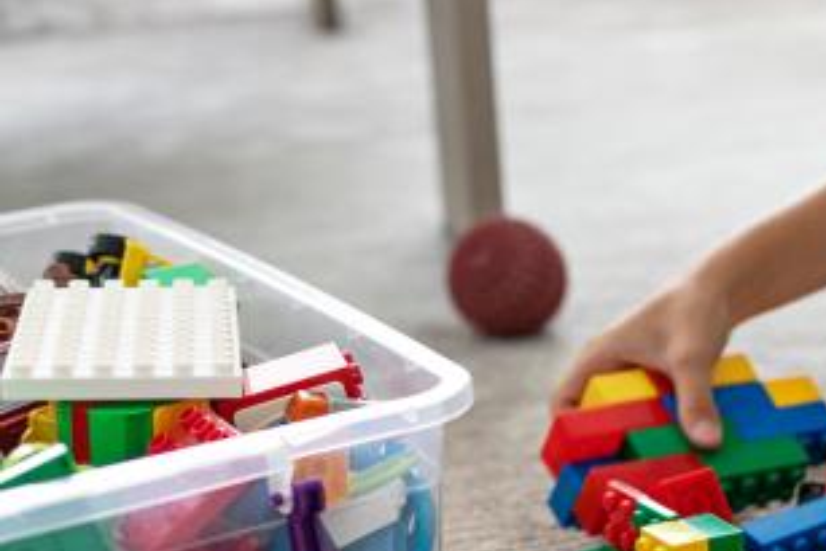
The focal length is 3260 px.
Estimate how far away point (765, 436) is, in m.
1.488
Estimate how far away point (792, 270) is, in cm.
156.5
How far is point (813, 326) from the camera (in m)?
1.736
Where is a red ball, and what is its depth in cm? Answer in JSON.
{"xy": [507, 278], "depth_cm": 171.3}
